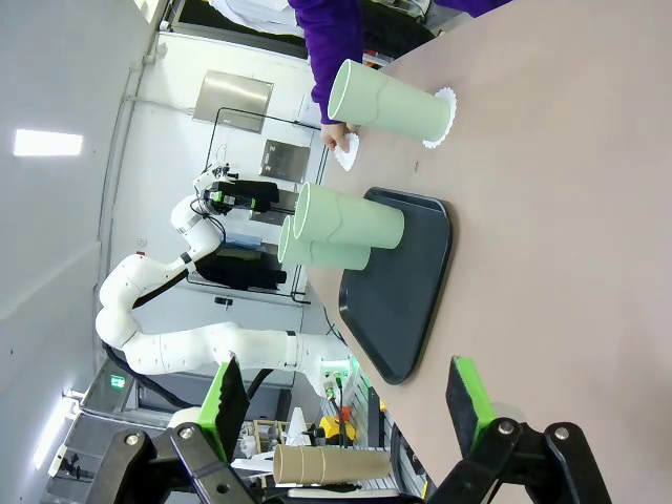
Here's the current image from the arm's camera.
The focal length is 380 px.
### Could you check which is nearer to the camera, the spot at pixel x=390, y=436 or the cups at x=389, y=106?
the cups at x=389, y=106

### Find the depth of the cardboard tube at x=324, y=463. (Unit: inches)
27.9 in

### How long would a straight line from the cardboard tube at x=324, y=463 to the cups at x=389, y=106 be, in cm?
67.0 cm

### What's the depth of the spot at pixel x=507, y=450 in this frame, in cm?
8.1 cm

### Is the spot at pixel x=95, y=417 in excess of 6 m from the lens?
no

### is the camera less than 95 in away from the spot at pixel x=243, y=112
no

